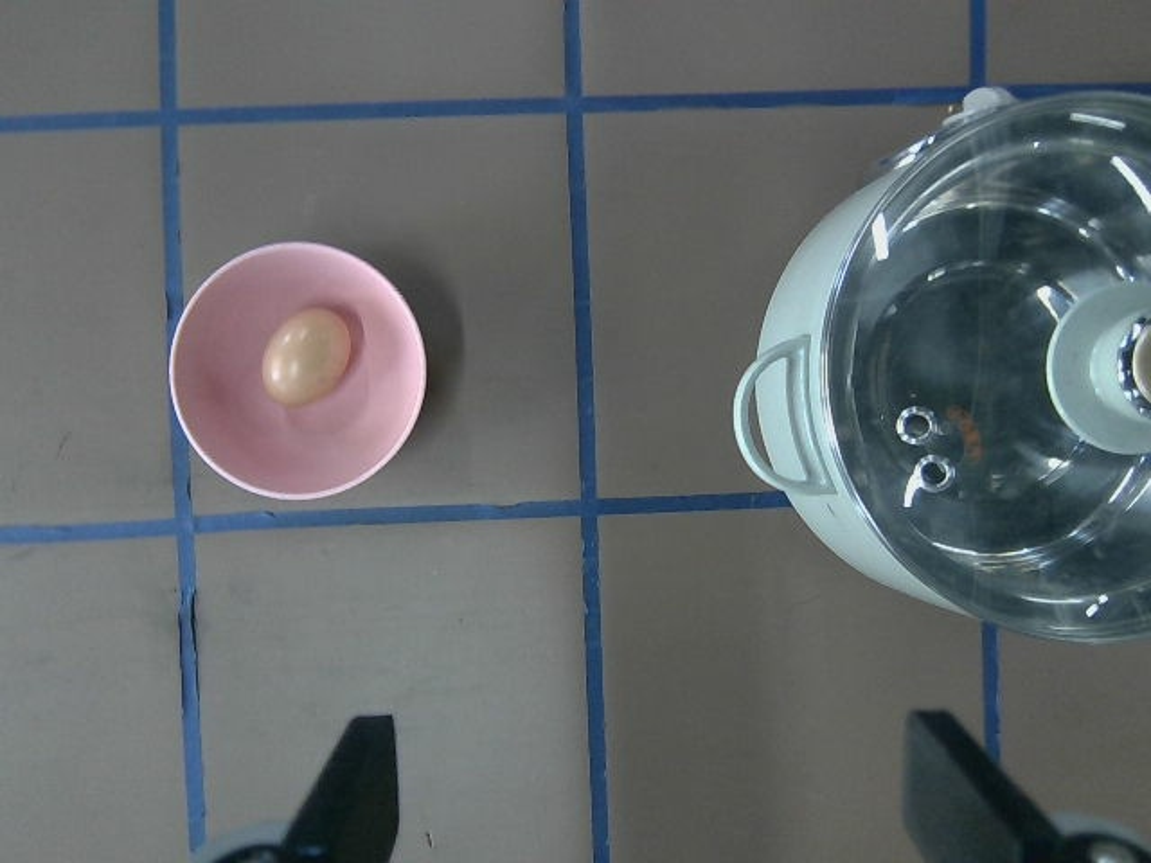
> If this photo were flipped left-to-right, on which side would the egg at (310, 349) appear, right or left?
Right
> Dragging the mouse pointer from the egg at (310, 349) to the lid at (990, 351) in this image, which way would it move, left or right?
Right
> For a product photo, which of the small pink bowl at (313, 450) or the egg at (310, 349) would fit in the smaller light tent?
The egg
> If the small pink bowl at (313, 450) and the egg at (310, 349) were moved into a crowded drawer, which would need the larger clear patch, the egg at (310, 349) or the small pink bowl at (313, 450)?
The small pink bowl
